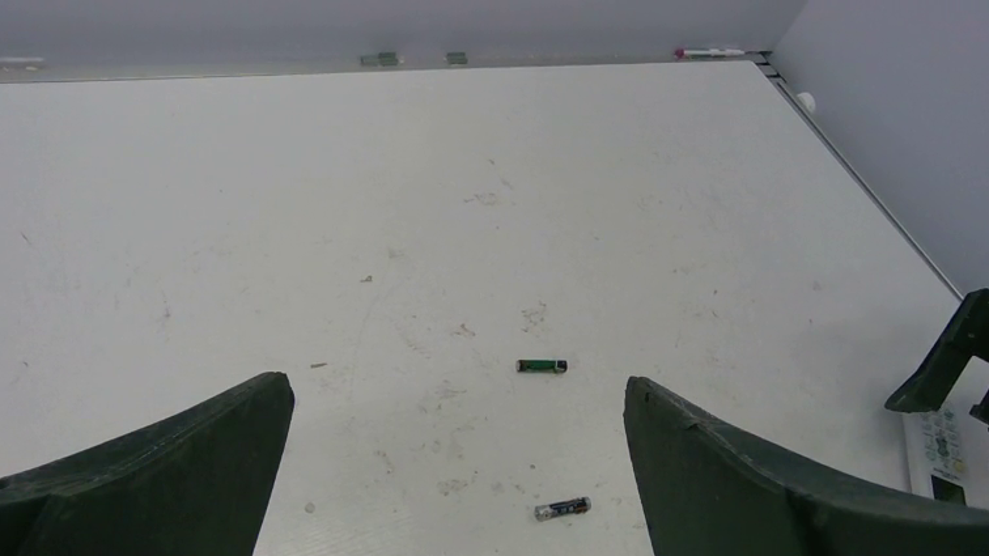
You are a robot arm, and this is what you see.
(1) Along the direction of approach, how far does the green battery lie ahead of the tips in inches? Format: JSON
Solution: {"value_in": 7.6}
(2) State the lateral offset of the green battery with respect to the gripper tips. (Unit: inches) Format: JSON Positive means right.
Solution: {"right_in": 1.8}
